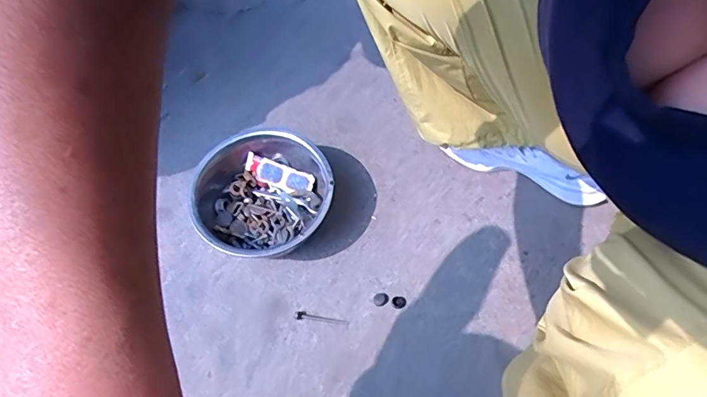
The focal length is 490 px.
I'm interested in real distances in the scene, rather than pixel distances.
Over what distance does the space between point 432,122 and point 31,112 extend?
500 mm

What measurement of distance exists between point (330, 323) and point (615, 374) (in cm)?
45.1

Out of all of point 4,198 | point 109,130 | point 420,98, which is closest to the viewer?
point 4,198

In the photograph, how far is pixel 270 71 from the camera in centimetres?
83.5

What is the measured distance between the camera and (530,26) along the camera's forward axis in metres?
0.418

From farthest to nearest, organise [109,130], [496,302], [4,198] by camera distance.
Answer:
[496,302] → [109,130] → [4,198]

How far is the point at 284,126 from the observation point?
2.542 feet

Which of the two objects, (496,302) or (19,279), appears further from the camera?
(496,302)

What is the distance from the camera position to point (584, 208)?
677 mm

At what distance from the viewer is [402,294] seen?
633mm

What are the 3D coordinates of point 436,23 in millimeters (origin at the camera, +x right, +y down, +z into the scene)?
(74, -155, 431)

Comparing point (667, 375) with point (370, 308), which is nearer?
point (667, 375)

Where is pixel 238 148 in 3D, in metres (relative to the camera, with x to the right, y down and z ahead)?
(-0.160, -0.070, 0.673)

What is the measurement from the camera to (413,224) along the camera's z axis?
68.2 centimetres

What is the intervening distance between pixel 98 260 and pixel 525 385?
0.331 meters

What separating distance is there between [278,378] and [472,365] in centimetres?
23.5

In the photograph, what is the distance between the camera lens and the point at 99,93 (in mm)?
134

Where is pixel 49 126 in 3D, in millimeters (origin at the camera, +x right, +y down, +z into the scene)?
(-76, -18, 122)

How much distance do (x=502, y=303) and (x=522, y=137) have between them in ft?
0.696

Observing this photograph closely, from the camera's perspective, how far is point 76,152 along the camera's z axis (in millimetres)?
126

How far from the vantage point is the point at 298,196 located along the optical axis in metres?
0.676

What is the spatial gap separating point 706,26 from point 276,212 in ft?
1.754

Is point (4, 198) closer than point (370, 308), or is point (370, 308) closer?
point (4, 198)
